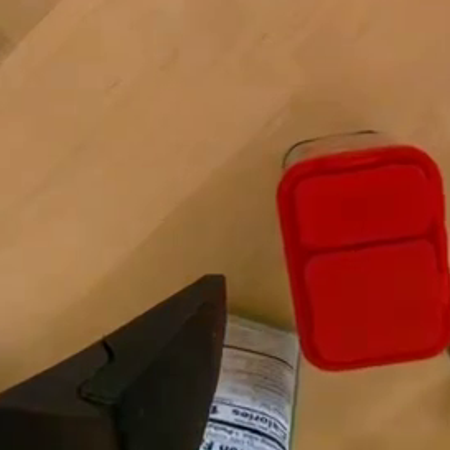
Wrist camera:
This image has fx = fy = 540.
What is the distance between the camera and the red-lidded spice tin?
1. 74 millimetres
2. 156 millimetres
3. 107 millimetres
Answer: 2. 156 millimetres
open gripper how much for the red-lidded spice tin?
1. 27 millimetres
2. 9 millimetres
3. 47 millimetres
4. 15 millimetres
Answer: 3. 47 millimetres
